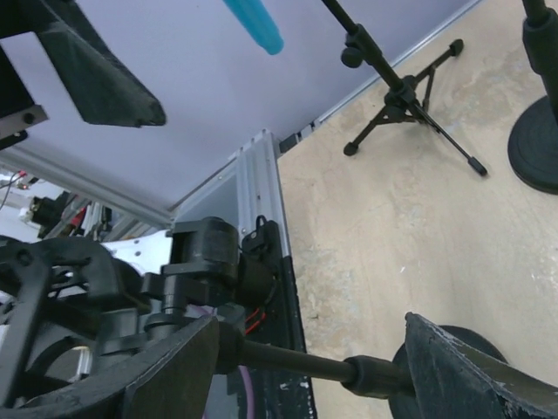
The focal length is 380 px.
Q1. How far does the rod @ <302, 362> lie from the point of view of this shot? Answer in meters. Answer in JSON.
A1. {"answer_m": 0.177}

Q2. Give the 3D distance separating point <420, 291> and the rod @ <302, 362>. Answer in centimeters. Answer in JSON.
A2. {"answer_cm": 21.6}

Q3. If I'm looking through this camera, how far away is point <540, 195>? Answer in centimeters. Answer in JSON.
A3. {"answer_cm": 30.4}

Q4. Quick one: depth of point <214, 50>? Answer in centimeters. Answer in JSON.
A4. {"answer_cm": 53.0}

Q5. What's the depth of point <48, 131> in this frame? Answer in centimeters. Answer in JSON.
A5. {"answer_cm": 59.4}

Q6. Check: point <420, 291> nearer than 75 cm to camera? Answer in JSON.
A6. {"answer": true}

